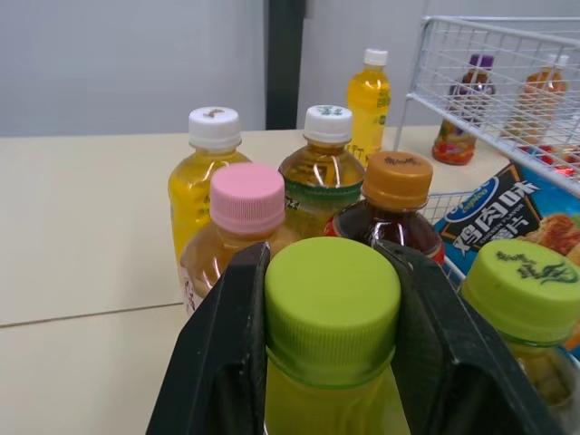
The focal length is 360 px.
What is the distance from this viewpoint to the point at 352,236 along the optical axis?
0.16 metres

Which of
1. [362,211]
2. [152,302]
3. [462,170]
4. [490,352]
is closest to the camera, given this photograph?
[490,352]

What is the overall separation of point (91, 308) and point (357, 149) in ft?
1.24

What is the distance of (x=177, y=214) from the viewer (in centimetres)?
22.0

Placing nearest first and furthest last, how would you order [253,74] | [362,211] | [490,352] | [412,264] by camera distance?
1. [490,352]
2. [412,264]
3. [362,211]
4. [253,74]

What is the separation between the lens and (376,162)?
15.1cm

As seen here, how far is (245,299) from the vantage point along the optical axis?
0.228 ft

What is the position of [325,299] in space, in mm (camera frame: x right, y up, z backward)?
(7, -17, -75)

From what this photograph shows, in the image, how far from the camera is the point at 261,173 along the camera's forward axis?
140 millimetres

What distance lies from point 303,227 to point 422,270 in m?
0.17

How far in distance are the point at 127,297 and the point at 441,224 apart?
0.895 ft

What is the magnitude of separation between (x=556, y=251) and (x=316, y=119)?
0.574 feet

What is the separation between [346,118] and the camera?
0.21 m

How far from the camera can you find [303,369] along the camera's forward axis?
0.250 feet

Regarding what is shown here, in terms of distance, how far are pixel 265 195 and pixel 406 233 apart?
6.8cm

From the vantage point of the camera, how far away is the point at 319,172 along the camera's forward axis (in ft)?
0.74

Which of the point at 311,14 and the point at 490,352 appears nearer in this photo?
the point at 490,352

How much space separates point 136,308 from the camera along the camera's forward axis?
0.941ft

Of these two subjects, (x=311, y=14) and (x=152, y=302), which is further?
(x=311, y=14)

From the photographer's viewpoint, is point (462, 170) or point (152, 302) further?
point (462, 170)

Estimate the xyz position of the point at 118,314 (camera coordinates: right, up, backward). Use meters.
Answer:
(-0.139, -0.077, -0.282)

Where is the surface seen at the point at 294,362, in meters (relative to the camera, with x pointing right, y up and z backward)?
(0.000, -0.031, -0.076)
